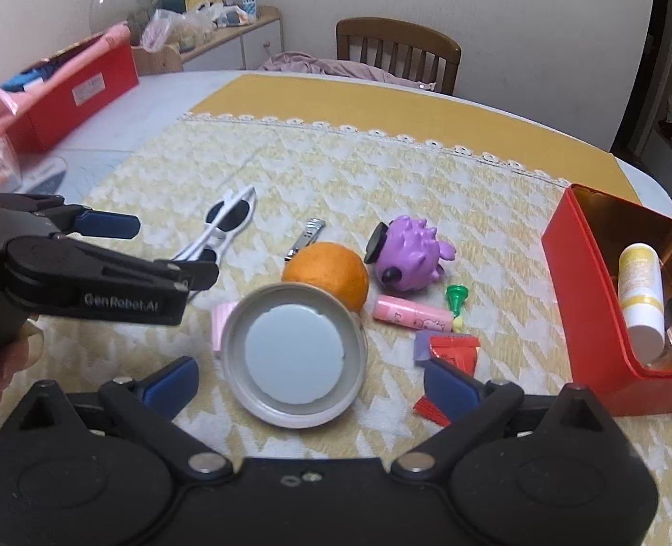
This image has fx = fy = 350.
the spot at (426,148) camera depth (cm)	39.0
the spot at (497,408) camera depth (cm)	7.5
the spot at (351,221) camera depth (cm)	30.3
